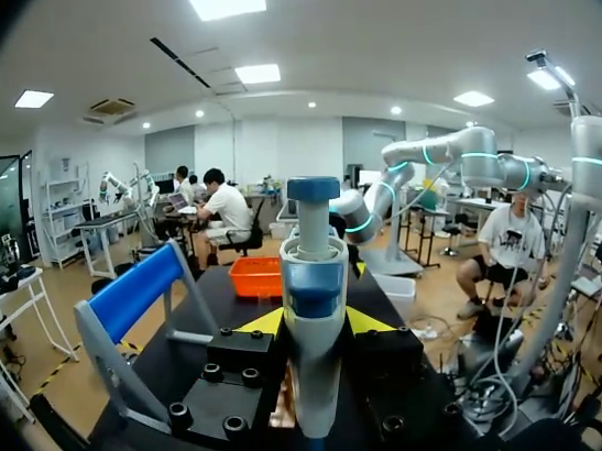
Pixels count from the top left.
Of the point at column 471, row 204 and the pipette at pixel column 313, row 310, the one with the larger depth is the point at column 471, row 204.
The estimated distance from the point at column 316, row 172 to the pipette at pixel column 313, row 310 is 559 cm.
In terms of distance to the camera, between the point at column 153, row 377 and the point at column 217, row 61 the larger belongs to the point at column 217, row 61.
